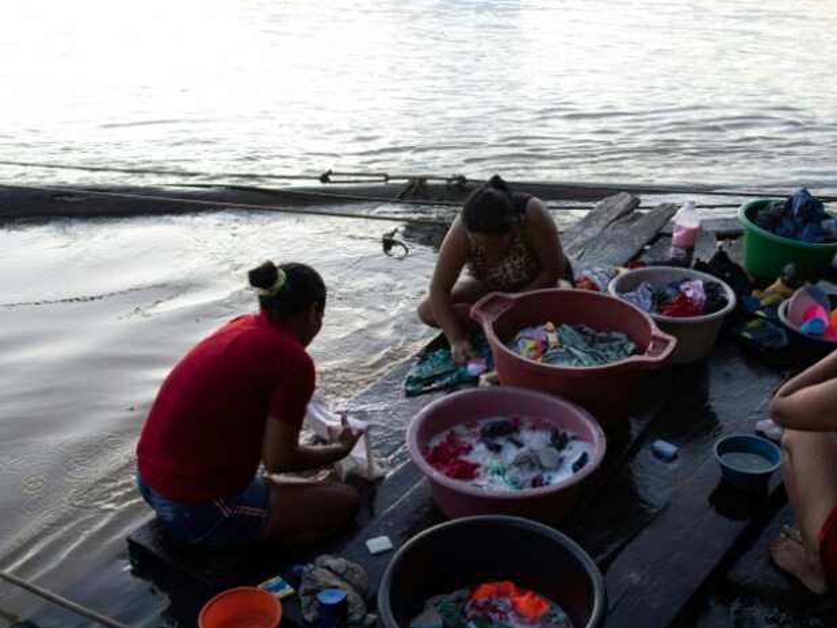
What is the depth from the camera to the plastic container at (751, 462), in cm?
361.5
